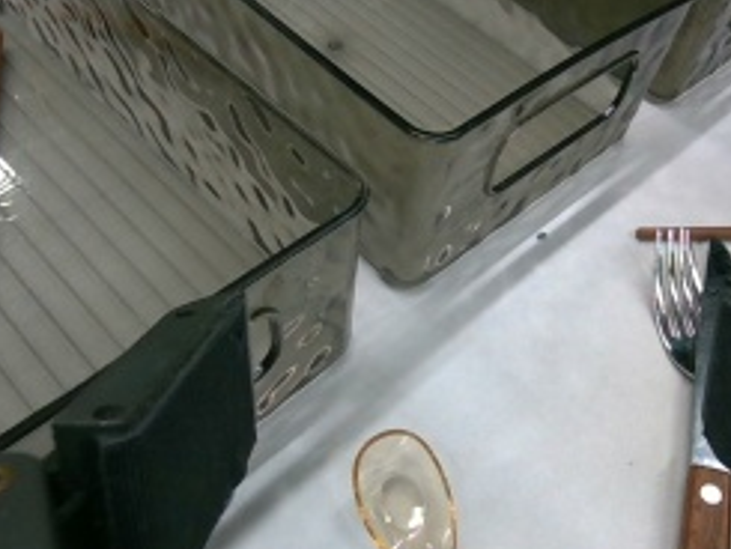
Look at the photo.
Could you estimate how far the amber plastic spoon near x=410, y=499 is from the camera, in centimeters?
Looking through the camera, the amber plastic spoon near x=410, y=499 is about 19.6 cm away.

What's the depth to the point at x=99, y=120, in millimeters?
The range from the camera to the point at x=99, y=120 is 283 mm.

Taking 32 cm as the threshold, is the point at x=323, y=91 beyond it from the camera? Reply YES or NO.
NO

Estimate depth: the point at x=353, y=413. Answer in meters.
The depth of the point at x=353, y=413 is 0.212 m.

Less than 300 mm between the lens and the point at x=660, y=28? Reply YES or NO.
YES

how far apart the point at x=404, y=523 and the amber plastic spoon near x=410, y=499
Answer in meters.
Measured in 3D, the distance from the point at x=404, y=523 to the amber plastic spoon near x=410, y=499 is 0.007 m.

